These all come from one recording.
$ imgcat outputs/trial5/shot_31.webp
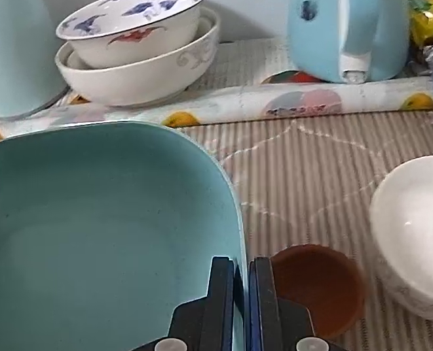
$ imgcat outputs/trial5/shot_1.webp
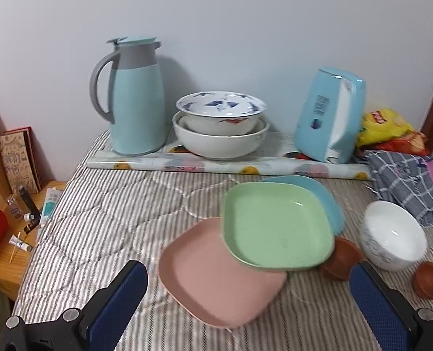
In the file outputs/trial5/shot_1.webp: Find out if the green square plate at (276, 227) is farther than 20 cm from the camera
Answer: Yes
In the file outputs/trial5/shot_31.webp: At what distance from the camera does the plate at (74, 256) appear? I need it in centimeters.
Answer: About 15.9 cm
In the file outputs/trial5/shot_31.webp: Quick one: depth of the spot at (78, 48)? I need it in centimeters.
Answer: About 40.1 cm
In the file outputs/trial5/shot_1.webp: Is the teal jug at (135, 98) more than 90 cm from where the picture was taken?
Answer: No
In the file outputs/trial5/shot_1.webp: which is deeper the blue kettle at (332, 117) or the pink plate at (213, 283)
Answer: The blue kettle
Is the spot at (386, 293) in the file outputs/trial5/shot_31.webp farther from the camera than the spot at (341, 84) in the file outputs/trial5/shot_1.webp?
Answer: No
